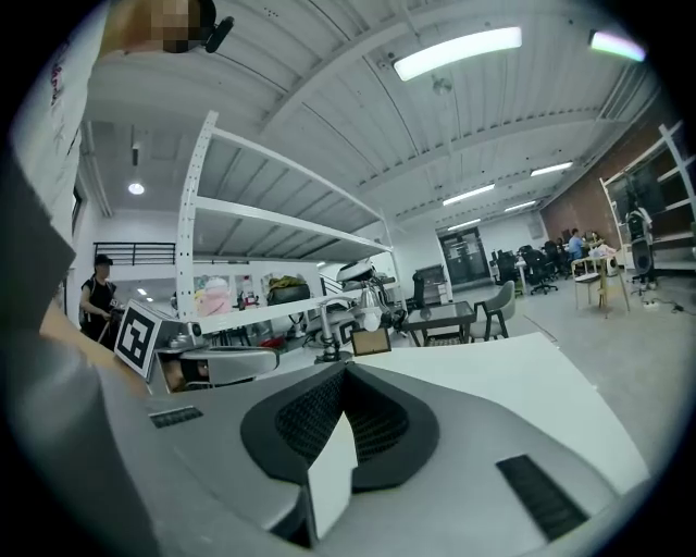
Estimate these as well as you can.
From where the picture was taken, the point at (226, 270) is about five hundred thirty-five centimetres away.
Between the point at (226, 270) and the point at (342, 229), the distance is five hundred fifty-eight centimetres.
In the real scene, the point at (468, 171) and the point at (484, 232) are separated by two hundred eighty-nine centimetres, point to point.
